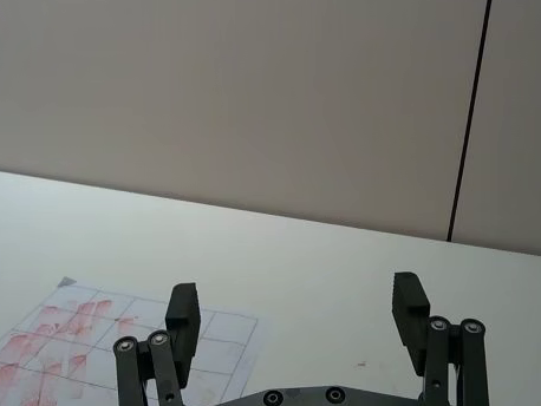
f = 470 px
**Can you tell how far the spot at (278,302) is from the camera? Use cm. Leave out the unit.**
44.1

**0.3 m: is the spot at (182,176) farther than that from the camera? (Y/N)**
Y

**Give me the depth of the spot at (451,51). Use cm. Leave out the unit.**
44.6

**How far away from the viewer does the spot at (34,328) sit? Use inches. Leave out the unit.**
16.2

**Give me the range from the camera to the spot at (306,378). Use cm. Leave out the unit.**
36.6

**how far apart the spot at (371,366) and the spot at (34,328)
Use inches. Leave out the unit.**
11.3

